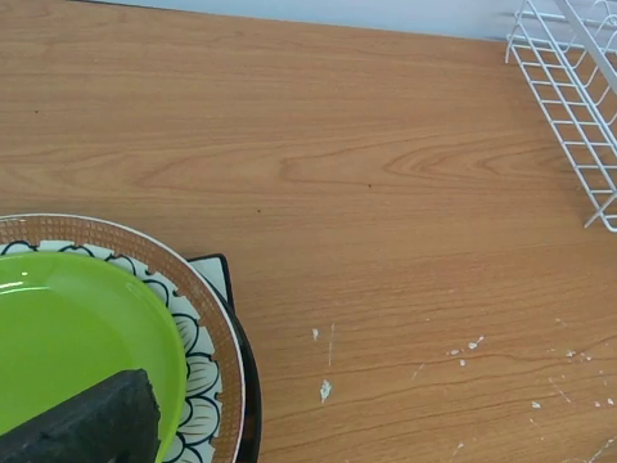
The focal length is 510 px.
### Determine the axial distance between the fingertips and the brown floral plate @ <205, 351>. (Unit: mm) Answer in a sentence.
The forward distance from the fingertips along the gripper's axis to the brown floral plate @ <205, 351> is 141 mm.

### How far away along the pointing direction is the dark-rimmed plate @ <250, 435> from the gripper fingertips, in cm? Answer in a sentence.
The gripper's remaining advance to be level with the dark-rimmed plate @ <250, 435> is 11.5 cm.

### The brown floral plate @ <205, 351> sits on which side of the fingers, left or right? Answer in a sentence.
In the photo, the brown floral plate @ <205, 351> is found to the left of the gripper.

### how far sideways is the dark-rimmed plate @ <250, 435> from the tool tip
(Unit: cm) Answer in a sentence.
Measured sideways from the fingers, the position of the dark-rimmed plate @ <250, 435> is 7.1 cm left.

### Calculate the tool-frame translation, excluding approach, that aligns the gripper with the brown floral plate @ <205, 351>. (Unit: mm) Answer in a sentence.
To center the brown floral plate @ <205, 351> on the tool axis, the gripper moves 98 mm left and 106 mm down.

